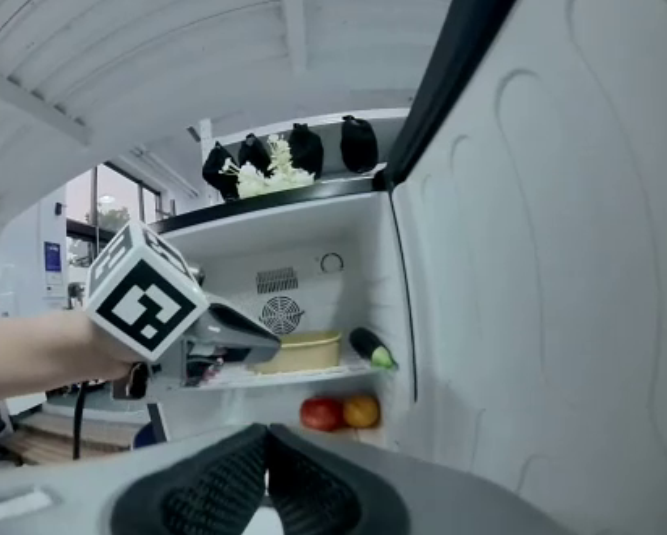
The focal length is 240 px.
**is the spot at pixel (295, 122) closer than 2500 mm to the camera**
Yes.

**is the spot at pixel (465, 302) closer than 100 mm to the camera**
No.

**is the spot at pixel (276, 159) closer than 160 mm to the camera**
No.

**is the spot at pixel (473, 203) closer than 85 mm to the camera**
No.

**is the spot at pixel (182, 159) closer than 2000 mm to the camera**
No.

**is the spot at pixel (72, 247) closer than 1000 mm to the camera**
No.

